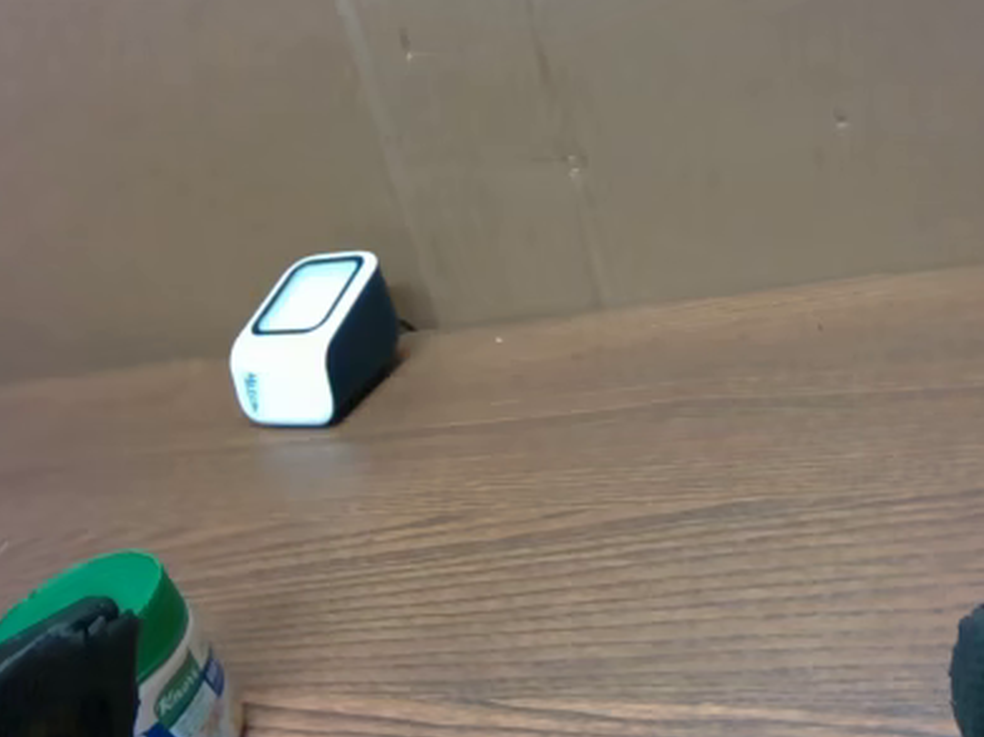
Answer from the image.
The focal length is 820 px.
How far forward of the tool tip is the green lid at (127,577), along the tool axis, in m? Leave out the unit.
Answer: 0.174
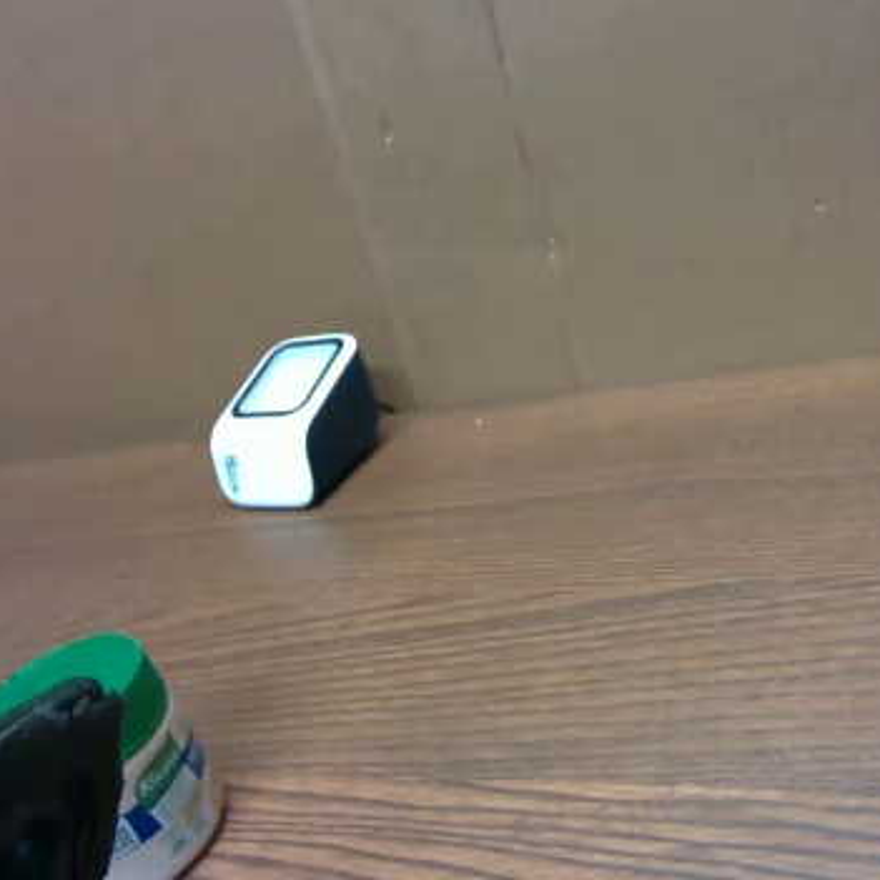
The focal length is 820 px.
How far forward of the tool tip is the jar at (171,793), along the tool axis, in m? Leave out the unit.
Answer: 0.148
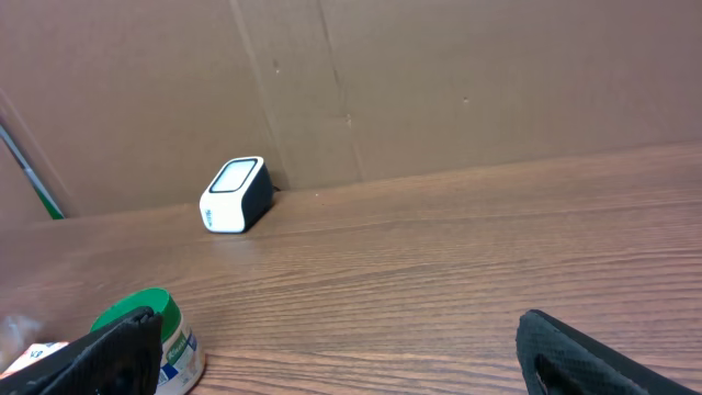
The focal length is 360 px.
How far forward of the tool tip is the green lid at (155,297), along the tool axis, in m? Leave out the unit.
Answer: 0.174
